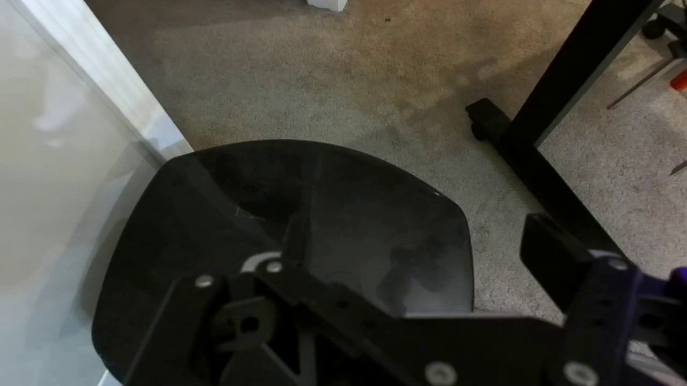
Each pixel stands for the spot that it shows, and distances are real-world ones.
1. How far is the spot at pixel column 296, row 113 away from the spot at pixel column 213, row 335? Tell me briefly.
Close to 1.18 meters.
2. Which sits in front relative to the camera, the spot at pixel column 308, row 138 or the spot at pixel column 192, row 31? Answer in a sentence.
The closer one is the spot at pixel column 308, row 138.
3. Could you check if the spot at pixel column 615, row 103 is closer to the camera than 0.8 meters? Reply YES or NO.
NO
4. Hey, which is nearer the camera, the spot at pixel column 213, row 335 or the spot at pixel column 177, row 93? Answer in a sentence.
That's the spot at pixel column 213, row 335.
